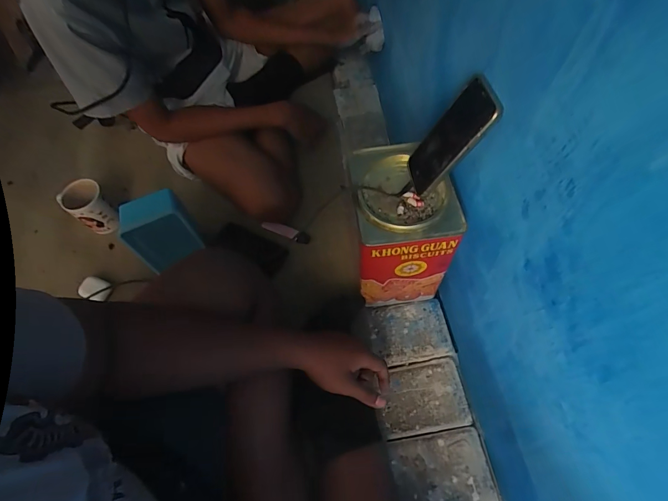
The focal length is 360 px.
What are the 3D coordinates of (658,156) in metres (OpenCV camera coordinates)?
(0.194, -0.056, 0.217)

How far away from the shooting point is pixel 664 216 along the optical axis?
21.8 centimetres

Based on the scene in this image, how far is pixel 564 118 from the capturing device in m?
0.287

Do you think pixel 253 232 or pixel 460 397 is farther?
pixel 253 232

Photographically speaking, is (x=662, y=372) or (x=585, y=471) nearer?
(x=662, y=372)

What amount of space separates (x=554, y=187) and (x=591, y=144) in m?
0.052

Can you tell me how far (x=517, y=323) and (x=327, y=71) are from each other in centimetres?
83.5

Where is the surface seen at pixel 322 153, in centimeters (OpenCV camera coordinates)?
(-2.4, -21.2, 79.8)

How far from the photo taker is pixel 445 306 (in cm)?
66.2

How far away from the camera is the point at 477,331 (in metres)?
0.532

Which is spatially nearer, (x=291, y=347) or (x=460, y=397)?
(x=291, y=347)

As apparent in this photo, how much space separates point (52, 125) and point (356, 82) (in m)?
0.823

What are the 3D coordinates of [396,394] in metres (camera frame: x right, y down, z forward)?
(0.103, 0.239, 0.602)

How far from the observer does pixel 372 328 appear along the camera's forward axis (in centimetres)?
66.0

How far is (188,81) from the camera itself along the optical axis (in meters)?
0.797

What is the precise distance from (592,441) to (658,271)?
0.174 m

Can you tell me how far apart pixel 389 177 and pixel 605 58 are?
1.007 ft

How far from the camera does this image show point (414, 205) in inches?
19.96

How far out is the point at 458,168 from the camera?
0.495 metres

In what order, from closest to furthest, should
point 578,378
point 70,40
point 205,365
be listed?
point 578,378 < point 205,365 < point 70,40

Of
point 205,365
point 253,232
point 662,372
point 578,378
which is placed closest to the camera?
point 662,372

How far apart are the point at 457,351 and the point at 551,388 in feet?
0.868

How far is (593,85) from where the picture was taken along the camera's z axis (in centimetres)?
25.6
